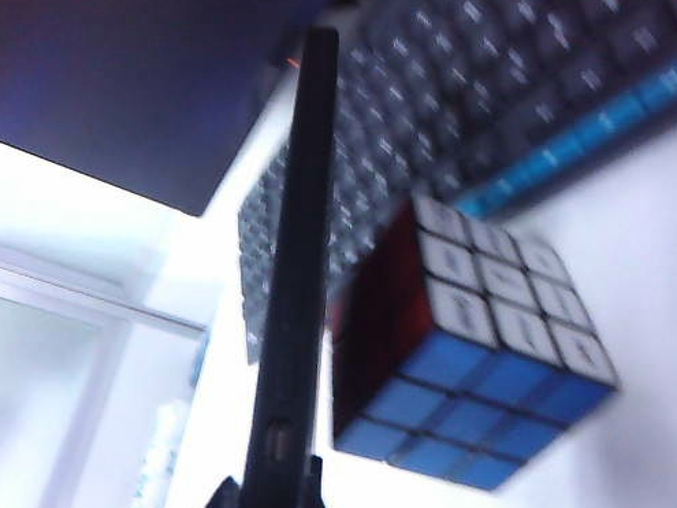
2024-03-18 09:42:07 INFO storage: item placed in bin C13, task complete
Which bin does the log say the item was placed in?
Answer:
The item was placed in bin C13.
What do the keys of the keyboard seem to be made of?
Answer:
plastic
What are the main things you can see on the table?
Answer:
a keyboard and a puzzle cube
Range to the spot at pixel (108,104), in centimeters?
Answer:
38.4
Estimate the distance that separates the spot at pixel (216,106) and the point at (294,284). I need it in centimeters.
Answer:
27.5
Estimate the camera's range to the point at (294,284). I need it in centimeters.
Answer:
11.9
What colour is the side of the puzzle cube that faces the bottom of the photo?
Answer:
That side of the cube is blue.
